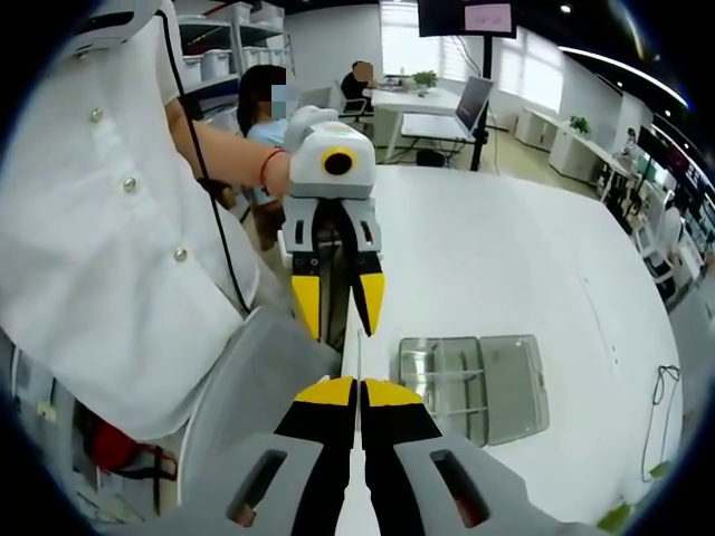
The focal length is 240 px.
Where along the depth axis is the spot at (356, 86), counting from the camera, in cm? Roughly is fine. Leave out the unit.
253

Distance of the spot at (447, 328) from the lens, in cm? Roughly is fine. Leave out the unit.
36

I want to know how far the spot at (373, 298) is from the camera. (Unit: cm) Roughly is fine. Leave out the unit.
18

How far from the camera would you say the spot at (410, 130) is, in cm? Roughly is fine. Leave out the unit.
71

What's the z-distance of the spot at (534, 338) from the camera, in cm? Roughly is fine. Leave out the unit.
29

When you look at this photo, can you tell me which of the two, the spot at (415, 102) or the spot at (296, 258), is positioned farther away from the camera that took it?
spot at (415, 102)

